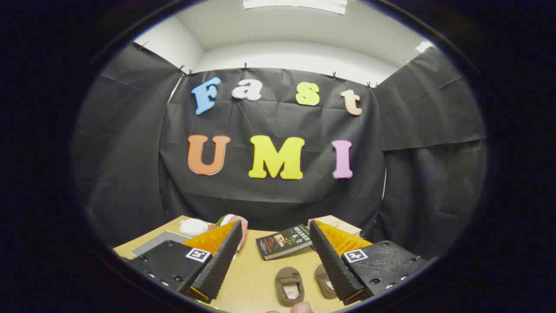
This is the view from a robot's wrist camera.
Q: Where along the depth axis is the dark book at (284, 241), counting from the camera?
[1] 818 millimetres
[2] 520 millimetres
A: 2
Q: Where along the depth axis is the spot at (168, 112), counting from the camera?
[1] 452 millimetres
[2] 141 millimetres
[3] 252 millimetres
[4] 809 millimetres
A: 4
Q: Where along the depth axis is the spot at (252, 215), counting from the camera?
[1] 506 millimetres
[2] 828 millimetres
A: 2
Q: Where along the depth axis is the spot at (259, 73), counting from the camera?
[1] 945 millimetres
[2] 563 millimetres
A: 1
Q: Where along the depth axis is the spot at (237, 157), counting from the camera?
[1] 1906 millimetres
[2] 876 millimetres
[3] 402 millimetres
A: 2
